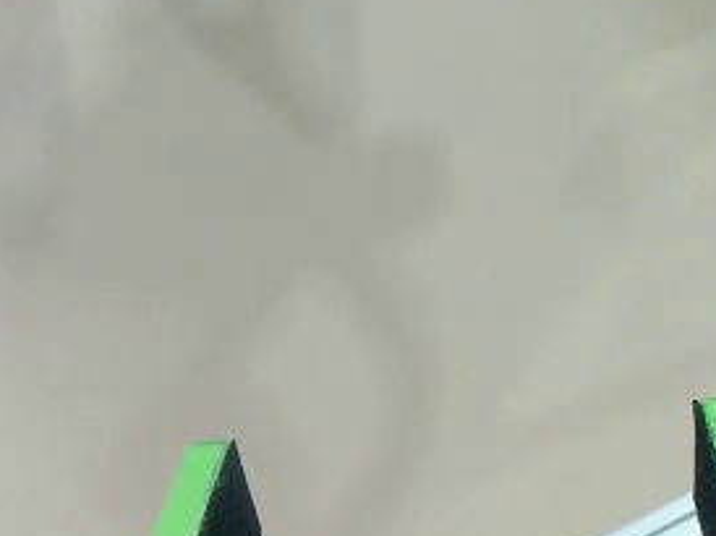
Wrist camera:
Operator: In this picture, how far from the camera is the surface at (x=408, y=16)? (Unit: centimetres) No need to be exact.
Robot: Close to 36 cm.
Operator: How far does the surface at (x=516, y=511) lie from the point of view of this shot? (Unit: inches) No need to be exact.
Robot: 17 in from the camera.
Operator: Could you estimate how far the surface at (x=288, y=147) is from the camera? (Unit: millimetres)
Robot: Estimated at 367 mm.
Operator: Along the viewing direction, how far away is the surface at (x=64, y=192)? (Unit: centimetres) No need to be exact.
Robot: Around 36 cm.
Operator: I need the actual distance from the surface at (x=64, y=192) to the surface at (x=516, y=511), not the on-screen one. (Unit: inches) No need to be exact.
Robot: Just about 10 in.
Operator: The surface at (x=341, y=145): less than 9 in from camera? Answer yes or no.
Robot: no
